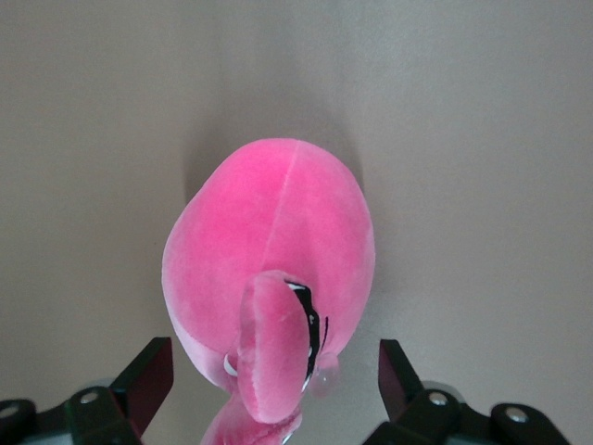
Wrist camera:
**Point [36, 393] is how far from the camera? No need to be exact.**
around 17 inches

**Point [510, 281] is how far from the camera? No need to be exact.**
around 12 inches

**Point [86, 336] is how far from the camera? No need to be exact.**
around 15 inches

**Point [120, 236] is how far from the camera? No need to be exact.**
around 14 inches

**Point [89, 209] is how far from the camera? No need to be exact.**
around 14 inches

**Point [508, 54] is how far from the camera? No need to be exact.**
around 10 inches

